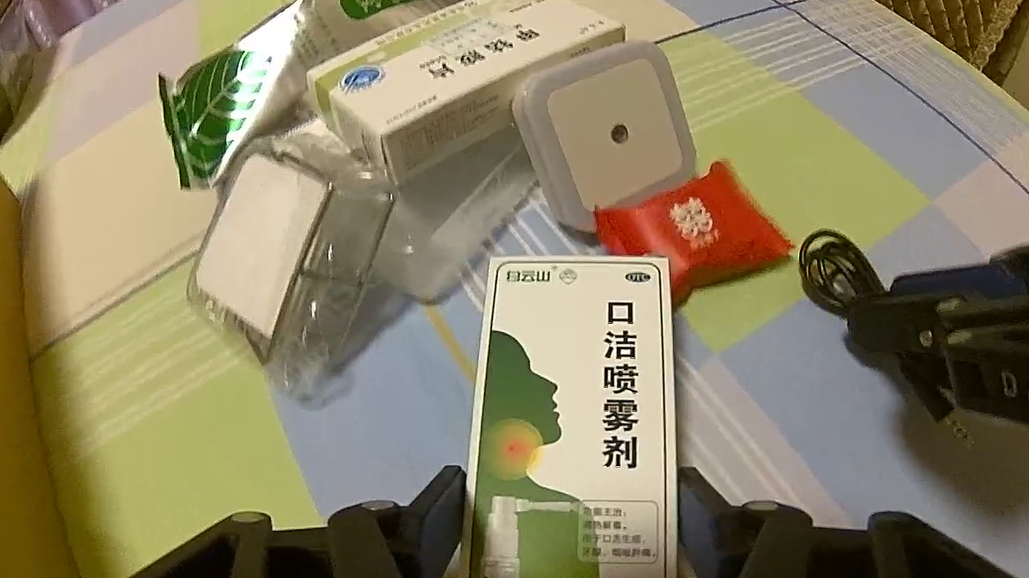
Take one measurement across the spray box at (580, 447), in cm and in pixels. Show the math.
Physical size ~ 5.2 cm
Opposite edges: (470, 443), (675, 451)
Apparent size = sqrt((675 - 470)**2 + (451 - 443)**2) = 205 px
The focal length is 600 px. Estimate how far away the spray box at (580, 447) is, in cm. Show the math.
Depth = focal length * physical size / apparent size = 600 * 5.2 / 205 = 15.2 cm
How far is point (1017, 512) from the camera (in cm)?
17.2
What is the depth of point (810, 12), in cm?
34.2
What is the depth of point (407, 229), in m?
0.205
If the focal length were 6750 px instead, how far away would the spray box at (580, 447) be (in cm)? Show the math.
Depth = focal length * physical size / apparent size = 6750 * 5.2 / 205 = 171.2 cm
